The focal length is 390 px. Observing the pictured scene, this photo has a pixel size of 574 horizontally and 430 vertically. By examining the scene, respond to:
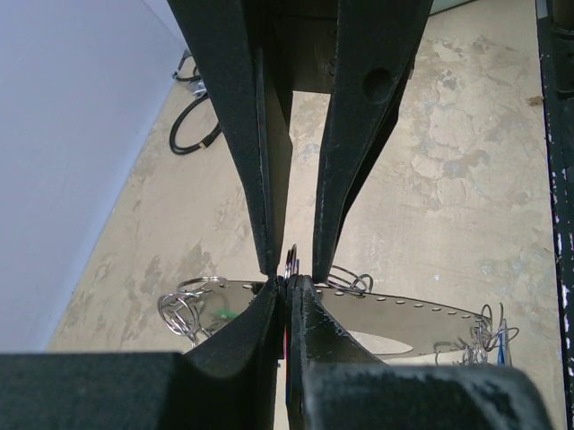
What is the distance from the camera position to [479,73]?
442mm

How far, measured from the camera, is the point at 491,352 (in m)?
0.299

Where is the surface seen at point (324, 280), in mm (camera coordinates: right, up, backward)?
(14, -24, -140)

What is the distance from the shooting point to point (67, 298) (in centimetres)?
70.4

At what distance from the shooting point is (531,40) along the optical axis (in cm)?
42.6

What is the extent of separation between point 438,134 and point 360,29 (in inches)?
14.99

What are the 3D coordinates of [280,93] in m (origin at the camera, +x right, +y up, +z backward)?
(-0.002, 0.039, -0.125)

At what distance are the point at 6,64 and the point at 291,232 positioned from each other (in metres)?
0.562

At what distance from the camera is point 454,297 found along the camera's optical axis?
13.25 inches

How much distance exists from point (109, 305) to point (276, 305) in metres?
0.575

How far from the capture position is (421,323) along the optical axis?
0.179 meters

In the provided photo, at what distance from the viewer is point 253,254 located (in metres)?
0.494

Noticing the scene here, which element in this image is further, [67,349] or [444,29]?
[67,349]

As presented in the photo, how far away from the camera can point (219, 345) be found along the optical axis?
8.2 centimetres

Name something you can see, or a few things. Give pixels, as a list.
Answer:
- small split ring (291, 262)

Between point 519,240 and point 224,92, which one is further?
point 519,240

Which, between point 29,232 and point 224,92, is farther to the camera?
point 29,232

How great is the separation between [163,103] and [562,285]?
33.72 inches
